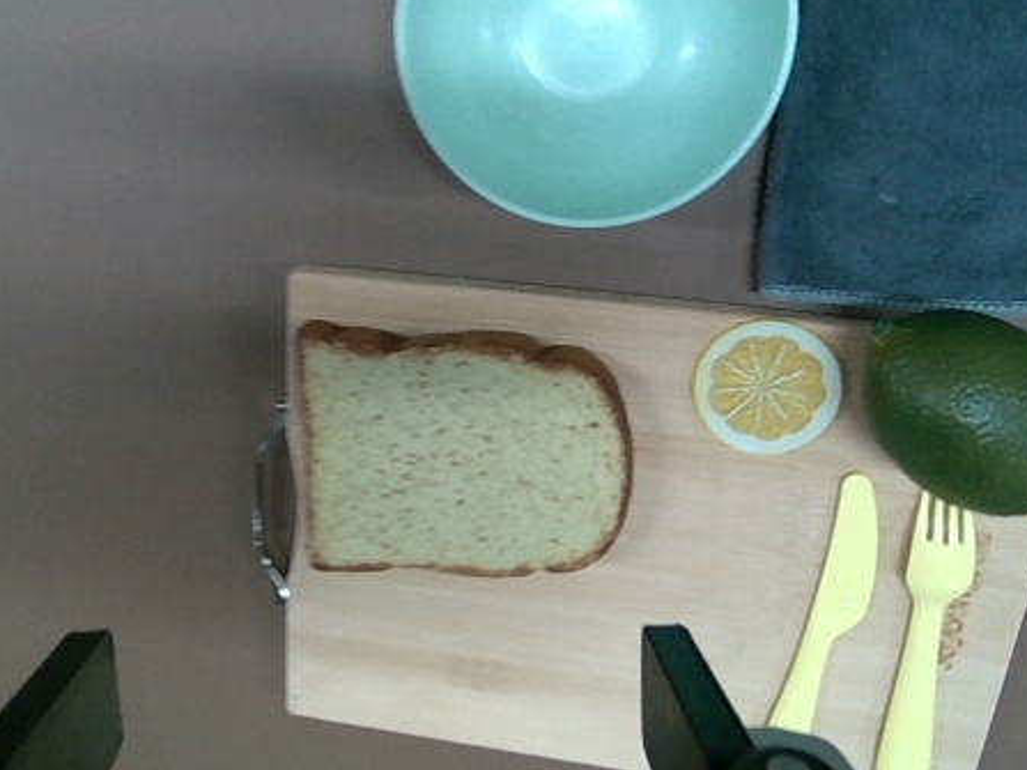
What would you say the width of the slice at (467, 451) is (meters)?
~0.141 meters.

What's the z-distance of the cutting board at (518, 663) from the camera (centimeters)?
~42.9 centimeters.

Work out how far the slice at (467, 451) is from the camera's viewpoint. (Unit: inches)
~15.1 inches.

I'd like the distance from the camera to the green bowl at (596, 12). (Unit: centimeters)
~33.9 centimeters.

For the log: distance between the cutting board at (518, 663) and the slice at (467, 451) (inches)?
~4.8 inches.

